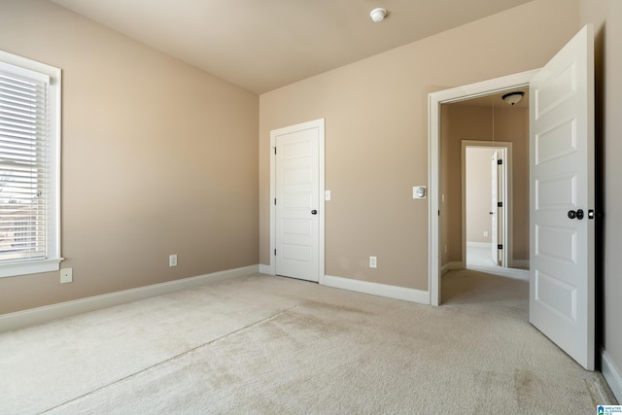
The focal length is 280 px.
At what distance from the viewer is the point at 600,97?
177 cm

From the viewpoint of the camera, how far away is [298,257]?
12.7 feet

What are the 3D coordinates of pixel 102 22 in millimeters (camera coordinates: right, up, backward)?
(-1963, 1739, -2664)

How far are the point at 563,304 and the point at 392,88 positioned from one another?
242 cm

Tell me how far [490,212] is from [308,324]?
6.12 metres

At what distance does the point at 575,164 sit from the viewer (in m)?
1.74

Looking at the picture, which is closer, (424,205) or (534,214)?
(534,214)

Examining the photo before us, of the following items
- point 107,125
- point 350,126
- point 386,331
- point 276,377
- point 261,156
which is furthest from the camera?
point 261,156

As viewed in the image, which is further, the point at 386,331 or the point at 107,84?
the point at 107,84

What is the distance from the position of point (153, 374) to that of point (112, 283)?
1593 mm

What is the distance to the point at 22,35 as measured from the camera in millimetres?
2258

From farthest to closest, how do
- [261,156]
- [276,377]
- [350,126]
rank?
[261,156] > [350,126] > [276,377]

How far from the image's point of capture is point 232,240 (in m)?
3.95

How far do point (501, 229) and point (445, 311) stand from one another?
123 inches

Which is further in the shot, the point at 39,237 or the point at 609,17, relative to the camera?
the point at 39,237

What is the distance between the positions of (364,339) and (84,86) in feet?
10.7

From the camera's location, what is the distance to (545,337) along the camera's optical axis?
2.05m

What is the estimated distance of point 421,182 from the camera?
2.88m

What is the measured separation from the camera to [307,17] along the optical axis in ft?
8.38

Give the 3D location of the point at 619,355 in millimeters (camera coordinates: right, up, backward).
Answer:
(1546, -740, -1418)

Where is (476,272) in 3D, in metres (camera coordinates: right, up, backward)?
(2.56, -1.01, -4.37)

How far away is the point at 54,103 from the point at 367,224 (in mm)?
3167

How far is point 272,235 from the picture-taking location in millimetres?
4172
